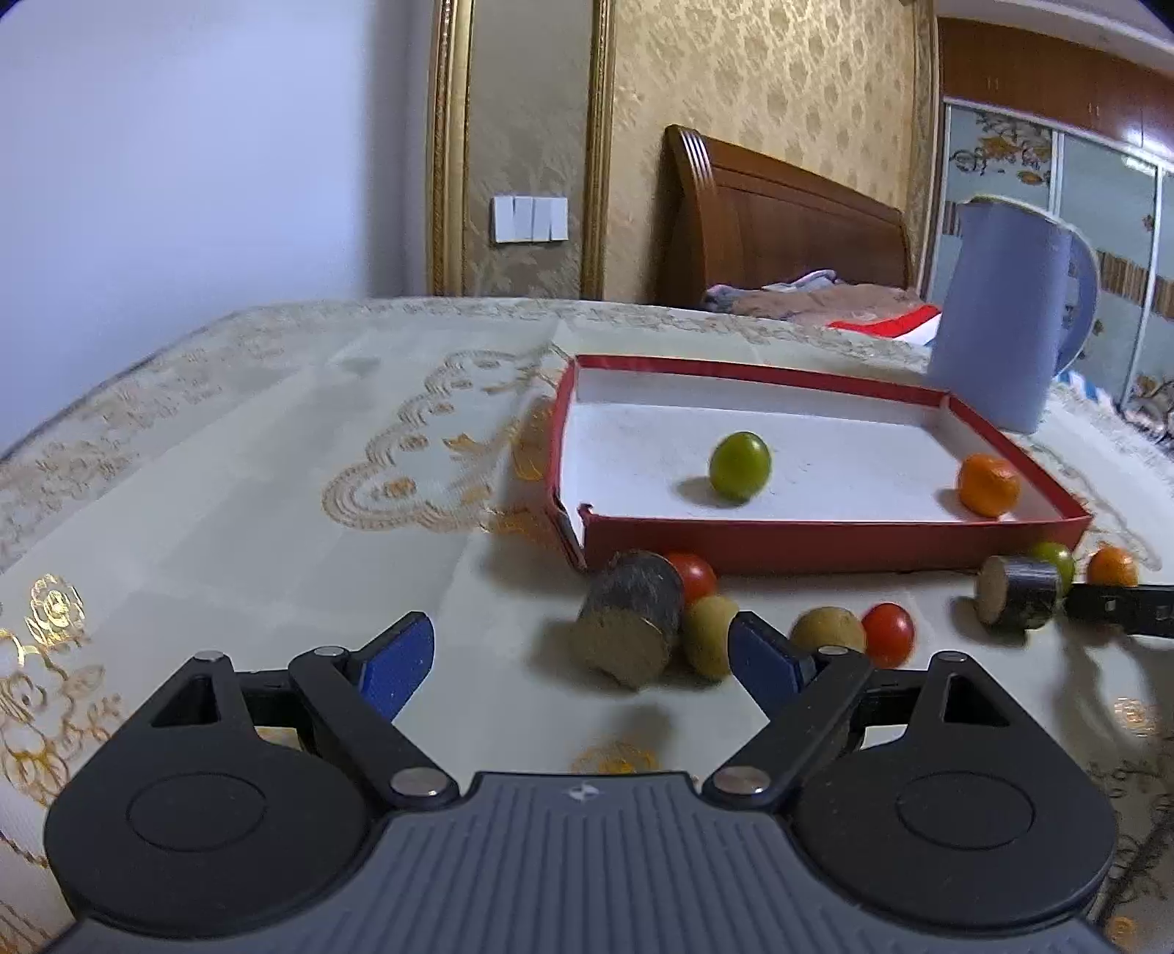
Query: If a radar at the camera scanned the scene, which of the orange seen at <988, 481> or the dark stubby cylinder seen at <625, 634> would give the longer echo delay?
A: the dark stubby cylinder B: the orange
Result: B: the orange
Query: In this photo, which edge of the orange seen at <988, 481> faces toward the dark stubby cylinder seen at <625, 634>: left or right?
A: right B: left
Result: B: left
Query: When the orange seen at <988, 481> is pulled away from the dark stubby cylinder seen at <625, 634>, which side of the orange seen at <988, 481> goes first, right or left?
A: left B: right
Result: B: right
Query: To get the green fruit seen at <739, 465> sharp after focusing on the dark stubby cylinder seen at <625, 634>, would the focus have to move farther out?
A: yes B: no
Result: A: yes
Query: Consider two claims. First: the red tomato seen at <890, 630> is farther from the lens than the orange seen at <988, 481>. Second: the orange seen at <988, 481> is farther from the lens than the red tomato seen at <890, 630>. Which one is wrong, the first claim or the second claim?
A: the second claim B: the first claim
Result: B: the first claim
